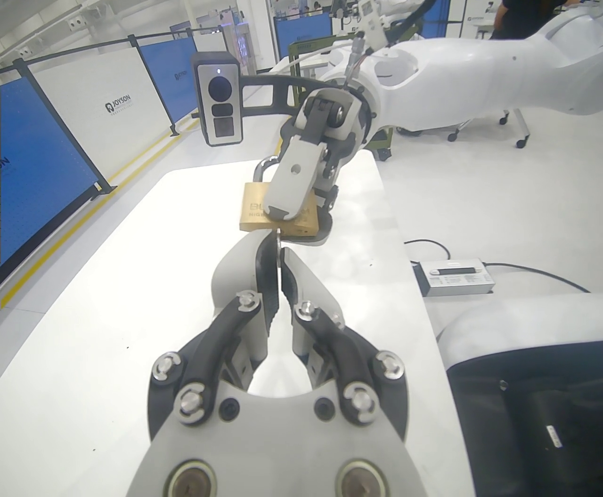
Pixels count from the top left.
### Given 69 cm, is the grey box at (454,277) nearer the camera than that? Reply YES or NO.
NO

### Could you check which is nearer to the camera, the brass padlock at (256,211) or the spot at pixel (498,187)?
brass padlock at (256,211)

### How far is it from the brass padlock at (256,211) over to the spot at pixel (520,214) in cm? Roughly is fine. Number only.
166

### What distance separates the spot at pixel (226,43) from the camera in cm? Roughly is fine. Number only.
398

